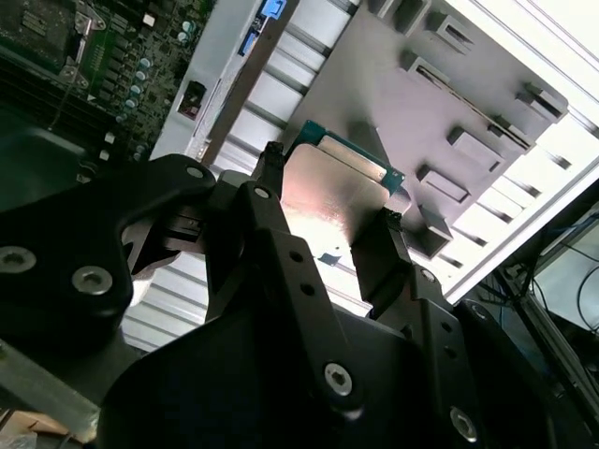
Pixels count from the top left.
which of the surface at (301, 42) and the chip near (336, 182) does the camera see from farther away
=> The surface at (301, 42).
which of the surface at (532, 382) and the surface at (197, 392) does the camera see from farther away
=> The surface at (532, 382).
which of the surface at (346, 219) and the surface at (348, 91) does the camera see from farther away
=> The surface at (348, 91).
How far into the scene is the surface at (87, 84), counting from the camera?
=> Roughly 0.33 m.
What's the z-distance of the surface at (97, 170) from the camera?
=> Estimated at 0.35 m.
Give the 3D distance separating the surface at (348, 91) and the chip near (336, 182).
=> It comes to 0.23 m.
